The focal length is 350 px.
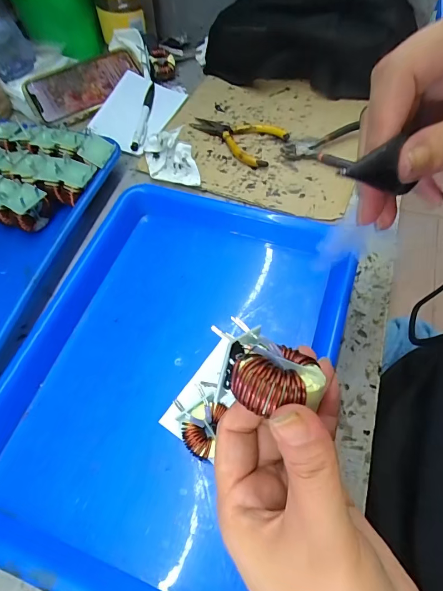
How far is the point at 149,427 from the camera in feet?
0.91

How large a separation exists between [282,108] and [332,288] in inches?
11.44

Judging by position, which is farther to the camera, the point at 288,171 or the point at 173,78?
the point at 173,78

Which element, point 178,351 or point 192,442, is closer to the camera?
point 192,442

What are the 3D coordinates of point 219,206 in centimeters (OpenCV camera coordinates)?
(-0.2, -9.2, 35.7)

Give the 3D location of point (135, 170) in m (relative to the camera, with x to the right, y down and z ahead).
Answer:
(-0.106, -0.154, 0.427)

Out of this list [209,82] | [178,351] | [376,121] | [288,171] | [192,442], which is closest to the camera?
[376,121]

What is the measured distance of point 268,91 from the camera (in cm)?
47.8

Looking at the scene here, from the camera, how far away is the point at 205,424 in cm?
25.7

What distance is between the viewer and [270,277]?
337 millimetres

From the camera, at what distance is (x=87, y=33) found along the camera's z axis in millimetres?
537

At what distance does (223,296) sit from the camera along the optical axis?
1.119ft

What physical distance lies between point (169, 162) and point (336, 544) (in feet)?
1.31

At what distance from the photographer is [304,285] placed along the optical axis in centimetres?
31.8

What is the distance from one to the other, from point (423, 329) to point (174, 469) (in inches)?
14.78

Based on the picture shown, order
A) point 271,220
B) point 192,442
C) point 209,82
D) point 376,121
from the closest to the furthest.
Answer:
1. point 376,121
2. point 192,442
3. point 271,220
4. point 209,82

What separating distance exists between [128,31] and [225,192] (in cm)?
32.1

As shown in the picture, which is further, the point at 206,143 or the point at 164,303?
the point at 206,143

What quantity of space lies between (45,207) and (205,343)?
238 millimetres

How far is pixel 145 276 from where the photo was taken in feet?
1.16

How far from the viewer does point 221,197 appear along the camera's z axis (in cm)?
40.1

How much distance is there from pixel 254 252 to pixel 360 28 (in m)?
0.32

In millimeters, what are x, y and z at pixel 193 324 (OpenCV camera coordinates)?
(-26, 27, 327)
